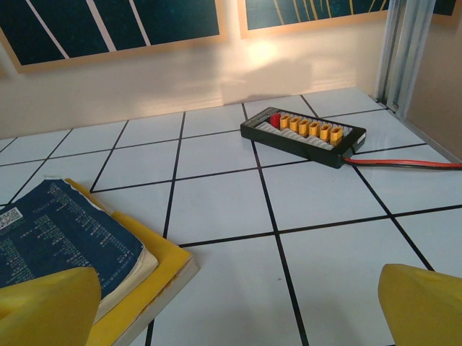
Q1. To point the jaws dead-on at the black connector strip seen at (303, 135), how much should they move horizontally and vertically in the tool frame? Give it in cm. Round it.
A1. 9 cm to the right, 4 cm down.

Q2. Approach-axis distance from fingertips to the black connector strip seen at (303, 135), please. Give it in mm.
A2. Around 264 mm.

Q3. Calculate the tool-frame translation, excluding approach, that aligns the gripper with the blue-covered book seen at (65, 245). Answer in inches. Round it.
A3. 5 in to the left, 3 in down.

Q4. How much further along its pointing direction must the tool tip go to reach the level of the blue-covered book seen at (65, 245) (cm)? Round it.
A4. Around 11 cm.

